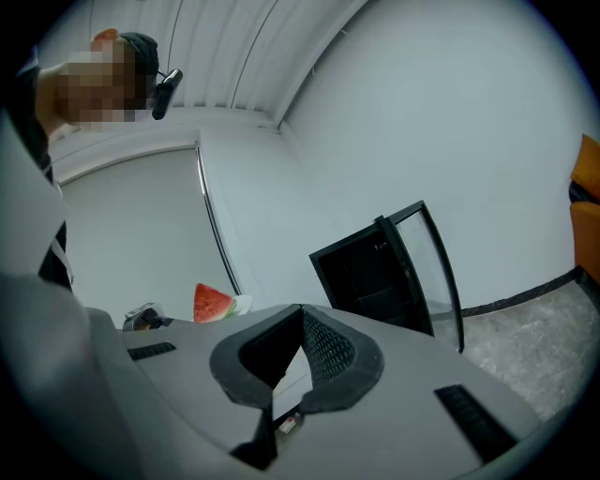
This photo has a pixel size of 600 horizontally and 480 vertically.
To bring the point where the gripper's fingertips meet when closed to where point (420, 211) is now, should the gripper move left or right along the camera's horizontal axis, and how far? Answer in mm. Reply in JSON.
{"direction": "right", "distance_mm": 587}

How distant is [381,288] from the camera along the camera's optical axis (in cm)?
70.7

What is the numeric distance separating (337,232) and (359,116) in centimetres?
108.2

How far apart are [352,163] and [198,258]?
4.779 ft

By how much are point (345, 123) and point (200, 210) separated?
1.471 m

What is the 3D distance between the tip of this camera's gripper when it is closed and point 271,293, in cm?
92.9

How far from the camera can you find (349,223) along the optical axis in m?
1.270

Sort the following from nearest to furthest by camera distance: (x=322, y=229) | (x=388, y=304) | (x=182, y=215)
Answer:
(x=388, y=304) → (x=182, y=215) → (x=322, y=229)

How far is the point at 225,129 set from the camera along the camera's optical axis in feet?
4.322

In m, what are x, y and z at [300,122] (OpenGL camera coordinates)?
(-0.004, 1.359, -1.394)

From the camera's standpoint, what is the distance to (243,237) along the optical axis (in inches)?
40.64

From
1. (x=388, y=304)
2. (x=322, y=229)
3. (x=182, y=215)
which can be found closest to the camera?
(x=388, y=304)

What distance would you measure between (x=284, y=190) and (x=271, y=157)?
479 mm

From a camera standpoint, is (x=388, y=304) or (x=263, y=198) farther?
(x=263, y=198)

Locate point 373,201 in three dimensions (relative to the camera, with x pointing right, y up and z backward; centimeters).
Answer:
(60.6, 30.4, -108.3)

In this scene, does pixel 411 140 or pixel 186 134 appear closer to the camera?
pixel 411 140

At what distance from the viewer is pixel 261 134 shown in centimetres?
154.2

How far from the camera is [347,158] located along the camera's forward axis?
114.0cm

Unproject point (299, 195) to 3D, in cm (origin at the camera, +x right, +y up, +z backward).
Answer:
(-1.3, 43.1, -140.9)

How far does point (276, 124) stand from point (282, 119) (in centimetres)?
12.8

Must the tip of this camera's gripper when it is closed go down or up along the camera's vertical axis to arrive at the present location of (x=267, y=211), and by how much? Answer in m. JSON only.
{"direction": "up", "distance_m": 0.279}

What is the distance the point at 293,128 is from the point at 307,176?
68.6 centimetres

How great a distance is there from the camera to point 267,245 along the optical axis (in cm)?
108.2

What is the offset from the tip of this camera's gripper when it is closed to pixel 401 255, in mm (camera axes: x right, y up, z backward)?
(354, -9, -317)

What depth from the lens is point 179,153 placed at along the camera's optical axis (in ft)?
3.769

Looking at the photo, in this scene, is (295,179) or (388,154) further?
(295,179)

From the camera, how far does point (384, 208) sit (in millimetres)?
1037
